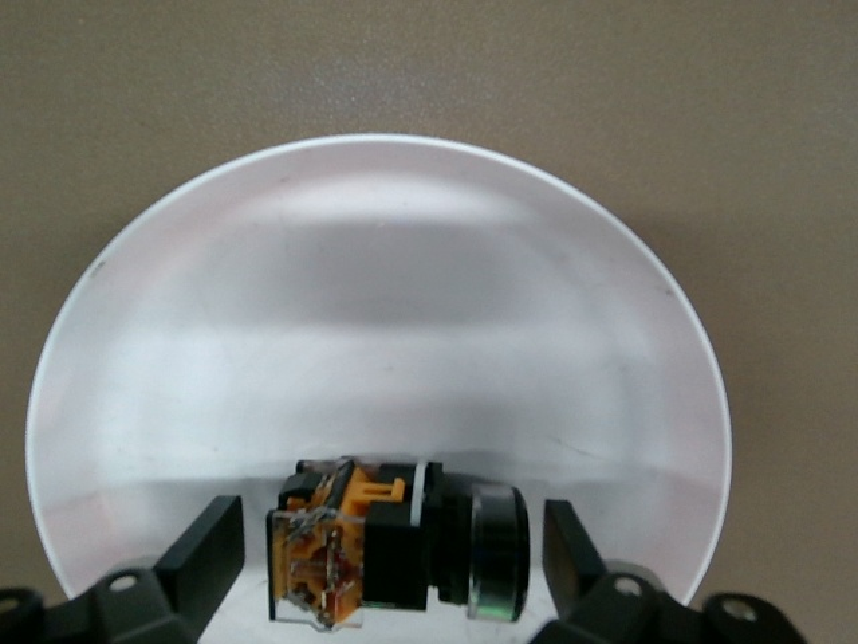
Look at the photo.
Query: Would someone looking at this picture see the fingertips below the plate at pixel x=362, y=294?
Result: Yes.
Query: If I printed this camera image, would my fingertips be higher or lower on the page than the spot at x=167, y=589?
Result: In the camera image, the fingertips appear higher than the spot at x=167, y=589.
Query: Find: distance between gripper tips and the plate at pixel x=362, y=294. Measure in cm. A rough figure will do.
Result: The plate at pixel x=362, y=294 lies roughly 7 centimetres from the fingertips.
